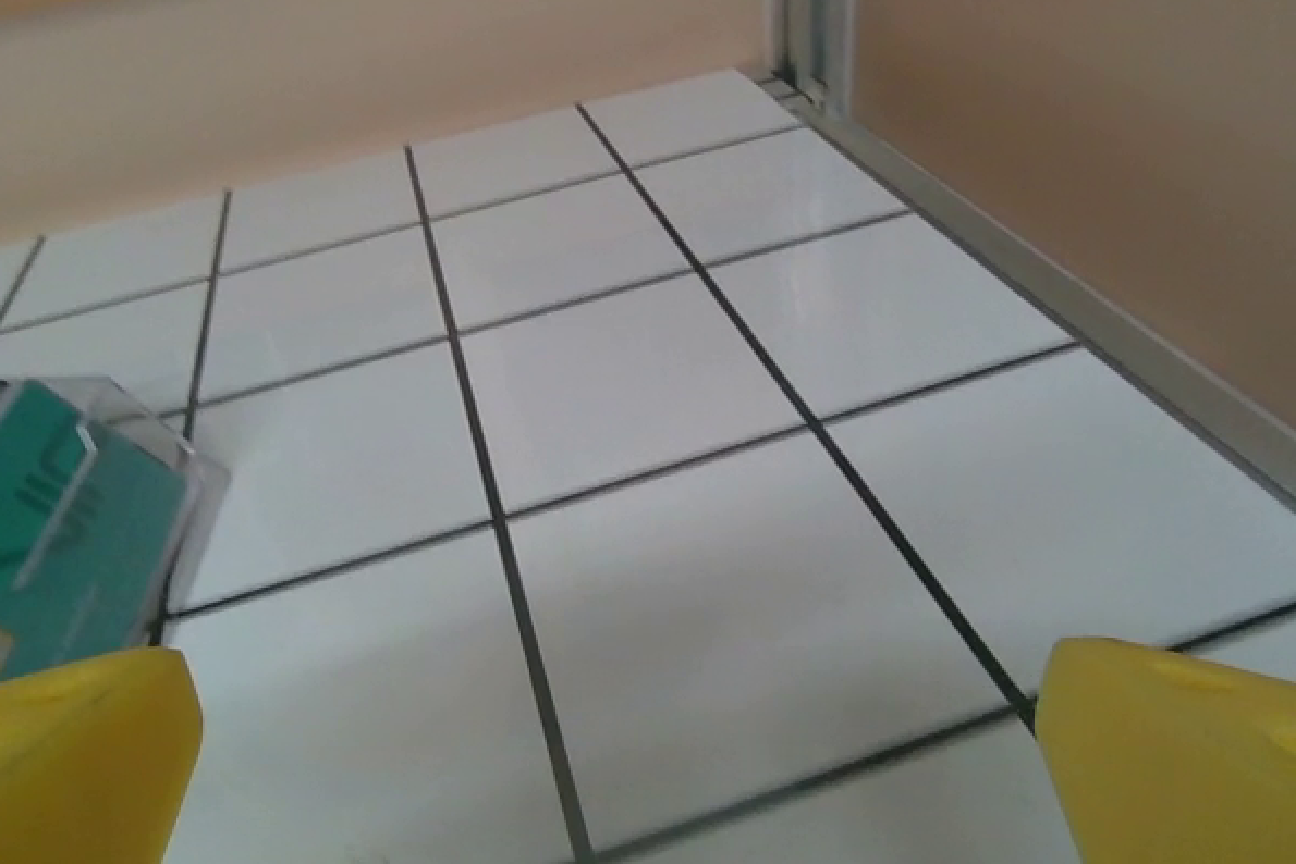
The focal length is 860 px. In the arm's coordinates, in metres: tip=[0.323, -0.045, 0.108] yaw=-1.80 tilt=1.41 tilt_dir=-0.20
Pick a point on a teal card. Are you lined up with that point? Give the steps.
Teal card: pixel (33, 516)
Where the gripper would land if lowered straight down: below the image
Error right in the image ≈ -0.158 m
Error up in the image ≈ 0.101 m
Image right, in the arm's axes = (cos(yaw), sin(yaw)) = (cos(-1.80), sin(-1.80)) = (-0.227, -0.974)
Image up, in the arm's axes = (-sin(yaw), cos(yaw)) = (0.974, -0.227)
Move = error right × image right + error up × image up = -0.158 × (-0.227, -0.974) + 0.101 × (0.974, -0.227) = (0.134, 0.131) m
Goal = tip + move = (0.323, -0.045) + (0.134, 0.131) = (0.457, 0.086) m
Length of the move = √(0.134² + 0.131²) = 0.187 m
Lined up (within 0.02 m)? 0.187 ≥ 0.02, so no
